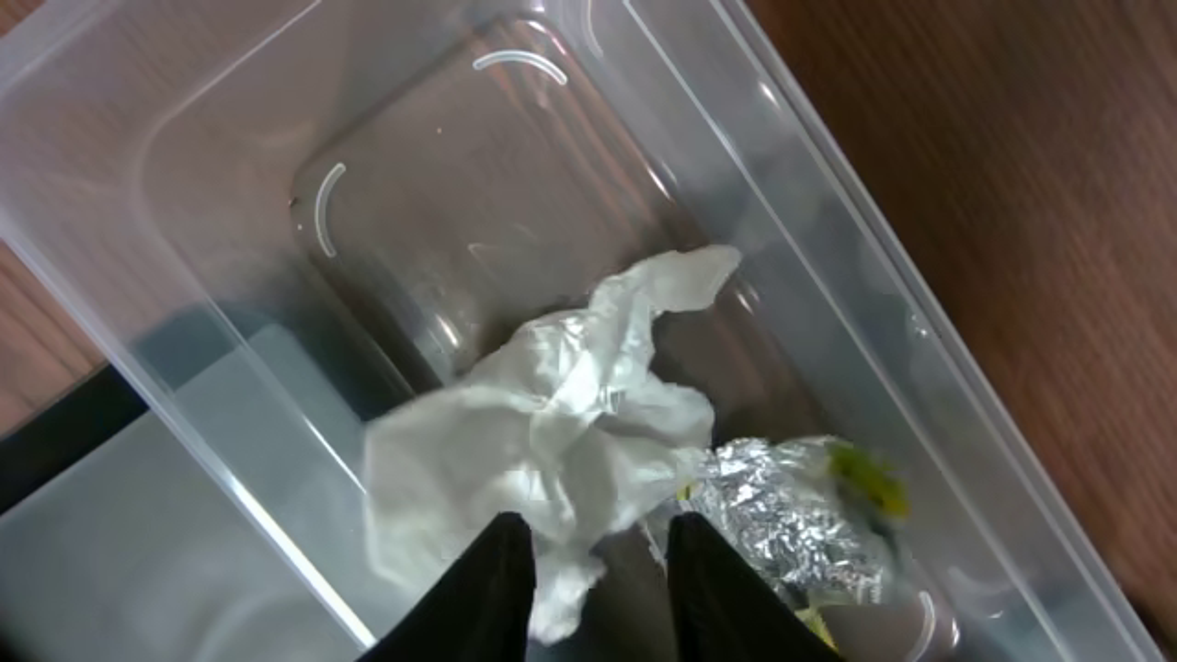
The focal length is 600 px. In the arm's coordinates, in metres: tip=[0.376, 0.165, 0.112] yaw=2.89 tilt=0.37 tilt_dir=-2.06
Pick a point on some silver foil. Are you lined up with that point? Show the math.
Silver foil: at (791, 525)
Spot straight below the gripper: (562, 413)
Error right in the picture: about 0.075 m
Error up in the picture: about -0.039 m
Picture right, in the arm's axes = (cos(yaw), sin(yaw)) = (cos(2.89), sin(2.89)) = (-0.969, 0.249)
Picture up, in the arm's axes = (-sin(yaw), cos(yaw)) = (-0.249, -0.969)
Move = error right * picture right + error up * picture up = 0.075 * (-0.969, 0.249) + (-0.039) * (-0.249, -0.969) = (-0.063, 0.056) m
Target = tip + move = (0.376, 0.165) + (-0.063, 0.056) = (0.313, 0.221) m
Length of the move = sqrt((-0.063)^2 + 0.056^2) = 0.084 m
Lined up (within 0.02 m)? 0.084 >= 0.02, so no
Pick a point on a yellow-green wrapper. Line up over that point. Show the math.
Yellow-green wrapper: at (865, 482)
Spot straight below the gripper: (562, 413)
Error right in the picture: about 0.095 m
Error up in the picture: about -0.022 m
Picture right, in the arm's axes = (cos(yaw), sin(yaw)) = (cos(2.89), sin(2.89)) = (-0.969, 0.249)
Picture up, in the arm's axes = (-sin(yaw), cos(yaw)) = (-0.249, -0.969)
Move = error right * picture right + error up * picture up = 0.095 * (-0.969, 0.249) + (-0.022) * (-0.249, -0.969) = (-0.087, 0.045) m
Target = tip + move = (0.376, 0.165) + (-0.087, 0.045) = (0.289, 0.210) m
Length of the move = sqrt((-0.087)^2 + 0.045^2) = 0.098 m
Lined up before moving (within 0.02 m)? 0.098 >= 0.02, so no
